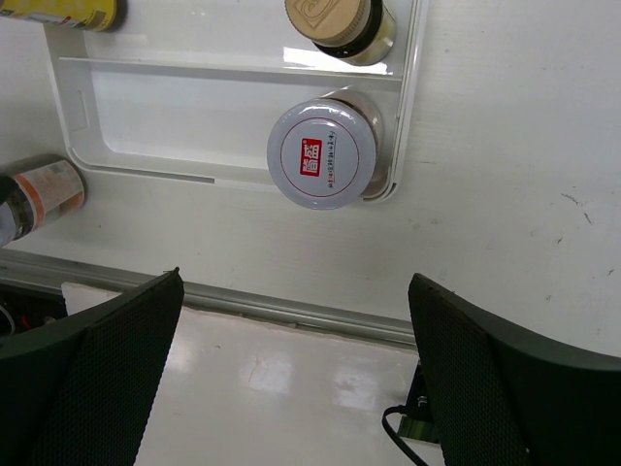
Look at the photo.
Query: Is the surface at (126, 414) nearer the camera than the surface at (523, 376) is? Format: JSON
Result: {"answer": false}
Query: The surface at (186, 273) further away than the surface at (415, 239)? Format: JSON
Result: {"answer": true}
Query: Check: the surface at (157, 334) nearer than 2in to camera? Format: JSON
Result: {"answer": false}
Query: the surface at (284, 221) vs the surface at (468, 351), which is further away
Format: JSON
Result: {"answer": "surface at (284, 221)"}
Query: Give an estimate of the distance between the surface at (126, 414) and the surface at (284, 221). I need it in inches. Format: JSON
Result: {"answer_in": 10.0}
